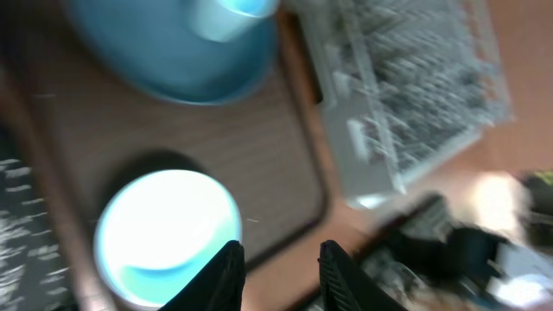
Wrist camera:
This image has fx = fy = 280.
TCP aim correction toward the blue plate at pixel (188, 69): 104 mm to the left / 19 mm up
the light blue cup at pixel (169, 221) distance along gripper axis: 160 mm
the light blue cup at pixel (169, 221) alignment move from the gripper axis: 112 mm to the left / 117 mm down
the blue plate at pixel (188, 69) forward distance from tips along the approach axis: 265 mm
